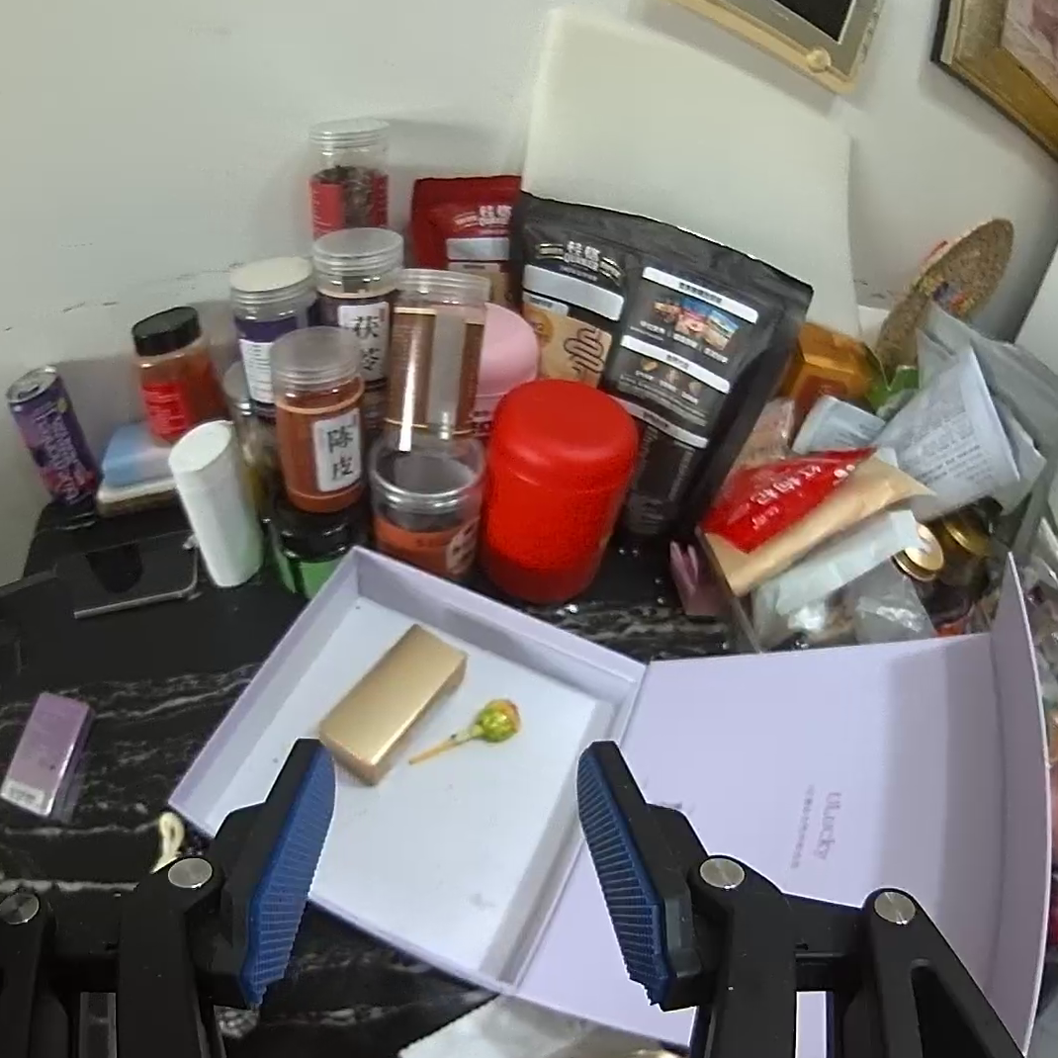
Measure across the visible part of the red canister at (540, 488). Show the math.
Actual span ≈ 9.2 cm
Edge pixels: (487, 475), (619, 508)
Span in the image = sqrt((619 - 487)^2 + (508 - 475)^2) = 136 px
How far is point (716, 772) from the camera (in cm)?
28.7
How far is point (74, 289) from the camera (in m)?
0.389
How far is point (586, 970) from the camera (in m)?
0.245
